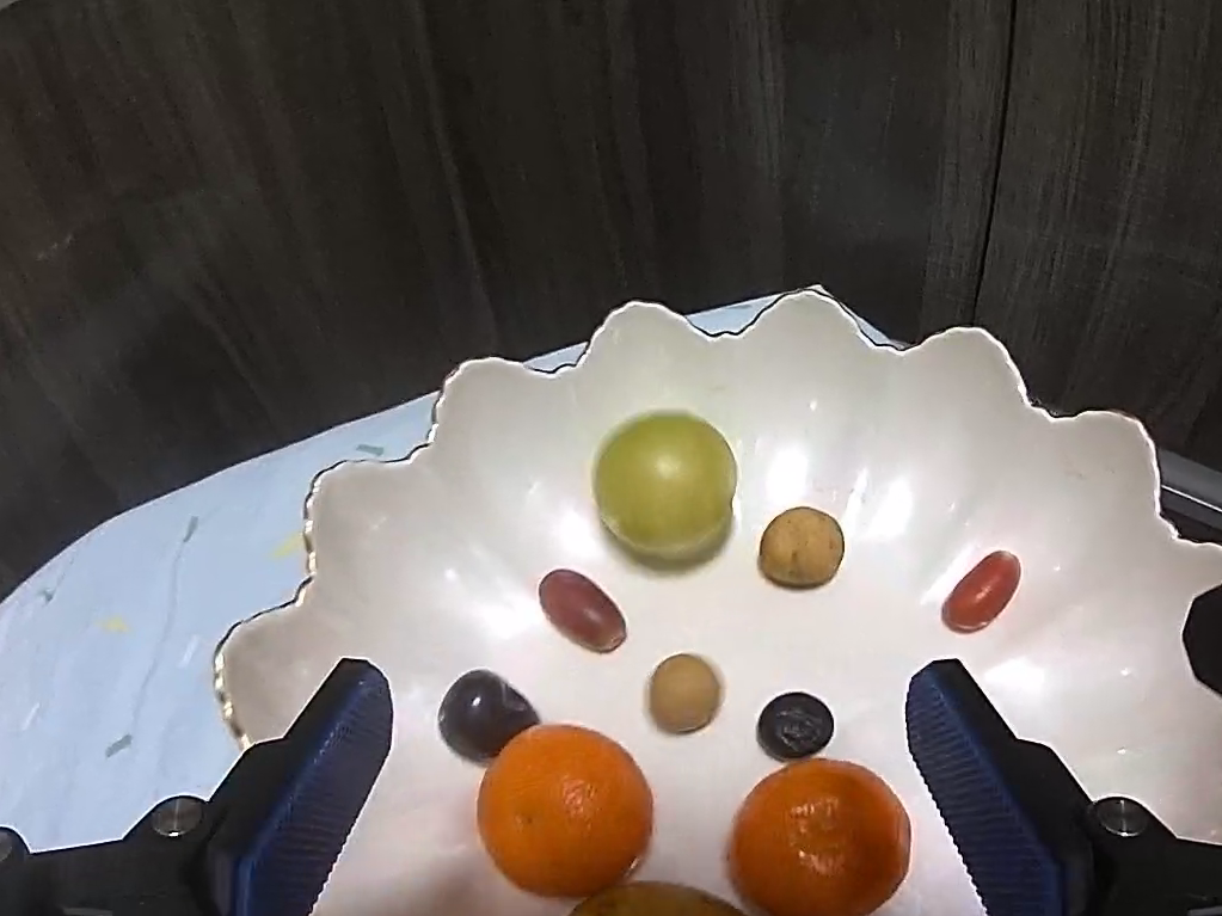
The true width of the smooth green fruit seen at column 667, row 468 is 1.8 in.
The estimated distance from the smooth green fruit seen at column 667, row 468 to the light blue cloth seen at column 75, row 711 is 10.7 in.
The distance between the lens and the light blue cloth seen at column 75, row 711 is 9.0 in.
